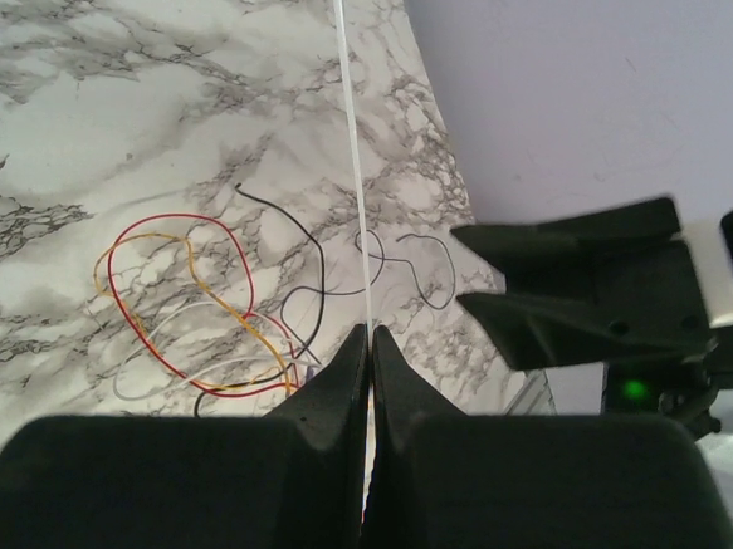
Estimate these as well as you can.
the spot at pixel (45,348) camera range:
30.1 cm
the spot at pixel (439,42) observed depth:
81.4 cm
the spot at pixel (512,145) or the spot at pixel (181,533) farther away:
the spot at pixel (512,145)
distance camera to the spot at pixel (209,210):
40.9 cm
the spot at pixel (209,210) / the spot at pixel (596,125) distance:
58.2 cm
